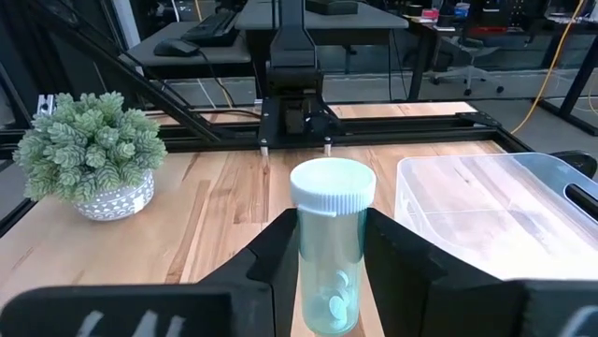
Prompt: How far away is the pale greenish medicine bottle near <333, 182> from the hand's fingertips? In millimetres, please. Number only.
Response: 19

